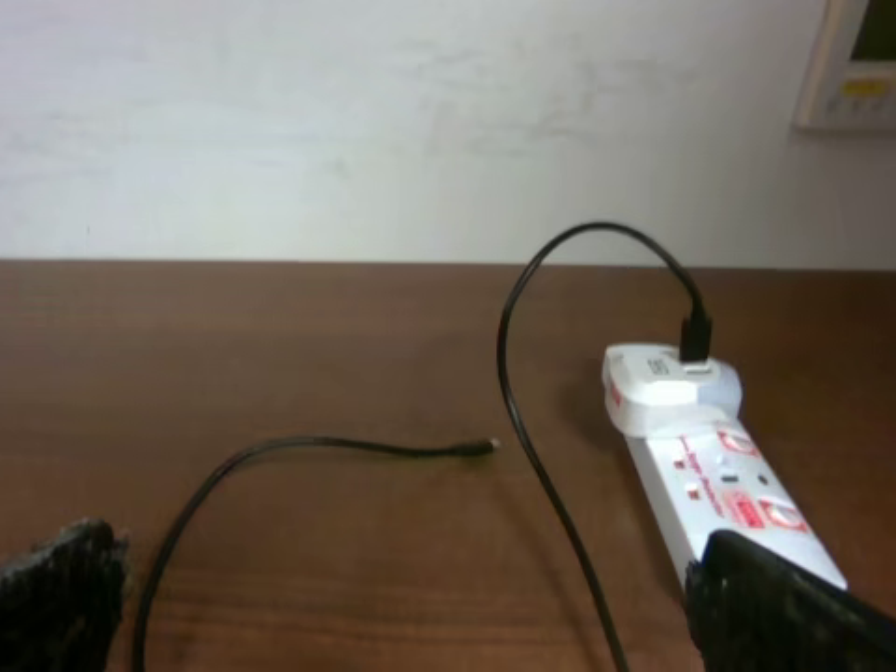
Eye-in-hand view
The gap from the gripper tips to the white adapter seen at (672, 402) is around 10.9 inches.
